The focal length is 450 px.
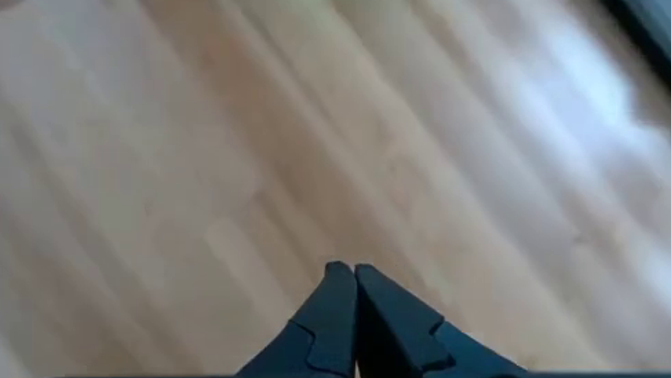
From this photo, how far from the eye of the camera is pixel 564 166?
0.29 meters

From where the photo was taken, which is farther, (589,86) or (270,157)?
(589,86)

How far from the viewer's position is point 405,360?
0.211 ft

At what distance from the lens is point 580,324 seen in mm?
260

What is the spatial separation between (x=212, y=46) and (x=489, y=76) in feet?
0.55

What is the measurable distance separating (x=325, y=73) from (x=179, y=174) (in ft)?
0.32

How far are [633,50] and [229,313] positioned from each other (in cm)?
33.5

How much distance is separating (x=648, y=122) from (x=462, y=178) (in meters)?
0.16

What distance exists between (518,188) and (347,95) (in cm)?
11.6

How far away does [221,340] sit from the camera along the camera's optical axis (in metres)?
0.20

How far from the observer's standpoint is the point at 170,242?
0.20m

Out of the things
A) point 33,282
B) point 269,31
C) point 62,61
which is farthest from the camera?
point 269,31

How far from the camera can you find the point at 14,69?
0.20 m

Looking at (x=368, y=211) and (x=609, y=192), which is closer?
(x=368, y=211)

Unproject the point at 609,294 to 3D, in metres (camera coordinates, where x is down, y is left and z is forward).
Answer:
(0.063, -0.164, 0.272)

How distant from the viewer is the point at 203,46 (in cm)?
22.9

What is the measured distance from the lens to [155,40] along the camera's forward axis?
0.22 metres

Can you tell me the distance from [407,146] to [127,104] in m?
0.15

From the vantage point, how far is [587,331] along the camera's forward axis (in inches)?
10.24

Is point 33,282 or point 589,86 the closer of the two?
point 33,282

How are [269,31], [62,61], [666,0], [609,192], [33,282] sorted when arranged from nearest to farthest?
1. [33,282]
2. [62,61]
3. [269,31]
4. [609,192]
5. [666,0]

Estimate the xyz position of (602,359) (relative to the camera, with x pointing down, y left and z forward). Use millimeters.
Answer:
(98, -153, 259)

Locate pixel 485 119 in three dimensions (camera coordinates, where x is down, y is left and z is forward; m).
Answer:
(-0.042, -0.090, 0.275)
